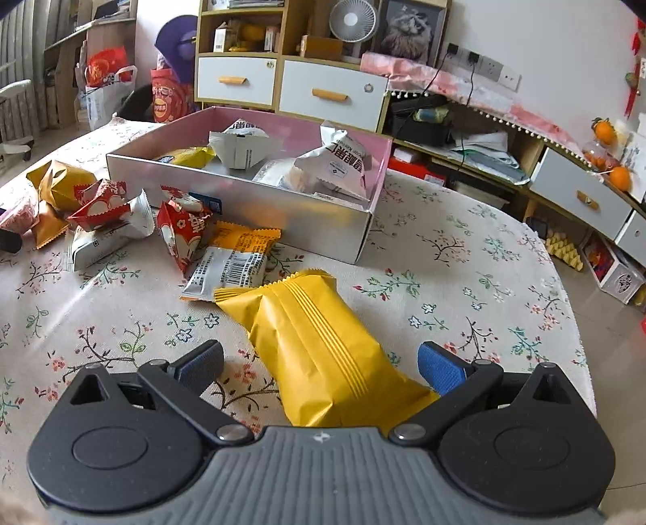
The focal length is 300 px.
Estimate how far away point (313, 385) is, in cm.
10.3
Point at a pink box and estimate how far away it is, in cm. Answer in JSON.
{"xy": [242, 194], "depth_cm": 20.5}
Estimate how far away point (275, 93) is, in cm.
93.1
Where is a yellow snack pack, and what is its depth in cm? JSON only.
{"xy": [319, 347], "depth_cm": 11.6}
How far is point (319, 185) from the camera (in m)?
0.276
